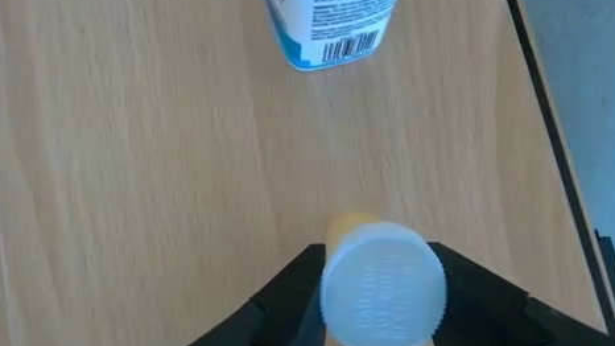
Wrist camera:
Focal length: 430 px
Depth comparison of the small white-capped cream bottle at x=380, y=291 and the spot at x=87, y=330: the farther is the spot at x=87, y=330.
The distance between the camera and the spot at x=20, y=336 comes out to 134 mm.
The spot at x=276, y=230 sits 141 mm from the camera.
